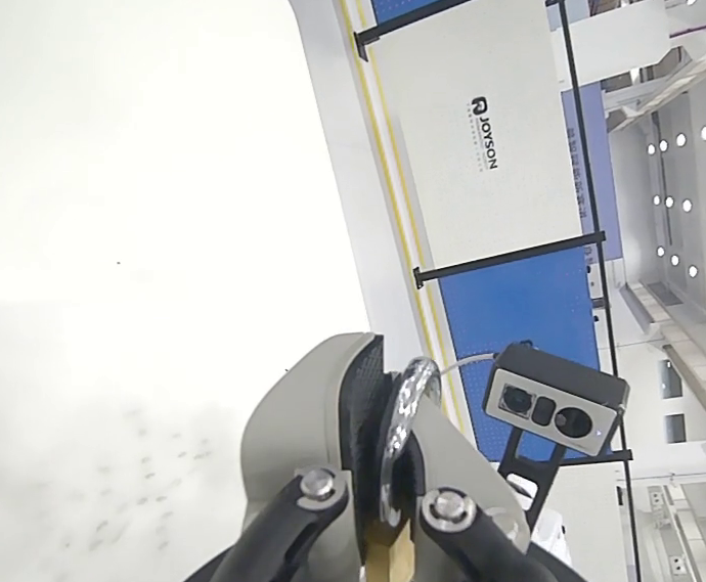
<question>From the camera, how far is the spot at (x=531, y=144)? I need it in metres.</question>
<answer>It's about 2.645m away.</answer>
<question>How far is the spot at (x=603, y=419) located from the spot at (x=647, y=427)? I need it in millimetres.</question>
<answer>Straight line: 7201mm.</answer>
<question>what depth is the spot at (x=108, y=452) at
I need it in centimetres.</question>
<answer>Roughly 28.0cm.</answer>
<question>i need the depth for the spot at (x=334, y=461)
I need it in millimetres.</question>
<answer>It's 99mm away.</answer>
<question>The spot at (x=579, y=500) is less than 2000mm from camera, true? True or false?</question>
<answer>False.</answer>
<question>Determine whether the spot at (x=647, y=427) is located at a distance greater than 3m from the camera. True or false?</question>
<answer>True.</answer>
